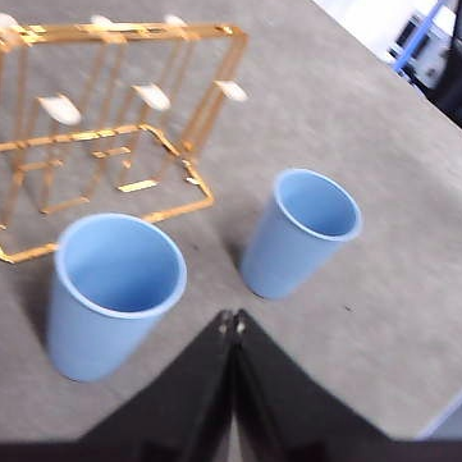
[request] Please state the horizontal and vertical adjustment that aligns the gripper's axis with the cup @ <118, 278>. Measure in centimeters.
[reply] The alignment correction needed for the cup @ <118, 278> in the gripper's own frame is 8.3 centimeters to the left and 12.2 centimeters down.
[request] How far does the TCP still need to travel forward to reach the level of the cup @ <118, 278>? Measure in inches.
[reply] About 10.5 inches, forward only.
